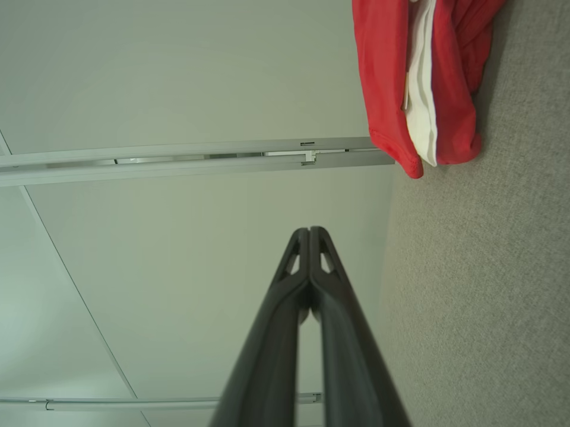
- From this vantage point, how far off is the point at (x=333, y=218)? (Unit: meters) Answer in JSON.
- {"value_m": 0.705}
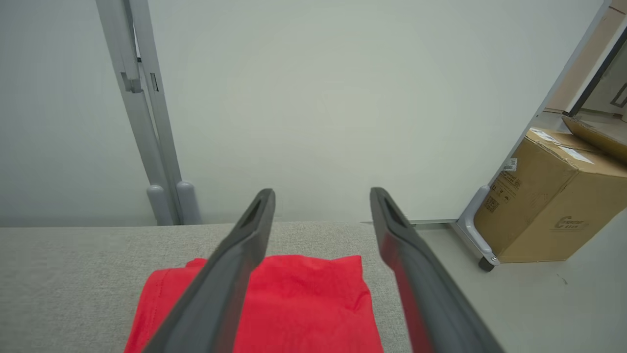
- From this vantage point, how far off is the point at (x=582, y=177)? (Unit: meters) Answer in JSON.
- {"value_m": 0.633}
